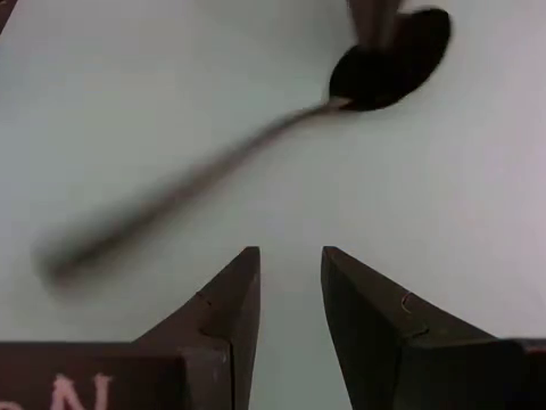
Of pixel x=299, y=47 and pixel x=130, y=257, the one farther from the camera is pixel x=299, y=47.
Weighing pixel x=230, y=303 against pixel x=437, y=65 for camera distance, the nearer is pixel x=230, y=303.
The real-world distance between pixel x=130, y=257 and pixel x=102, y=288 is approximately 1.3 cm.
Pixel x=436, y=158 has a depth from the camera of 14.5 cm.
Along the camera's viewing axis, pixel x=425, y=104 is 15.4 cm out.
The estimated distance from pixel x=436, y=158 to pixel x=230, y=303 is 11.0 cm.
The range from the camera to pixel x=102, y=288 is 12.1 cm.
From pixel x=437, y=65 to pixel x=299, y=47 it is 6.1 cm.
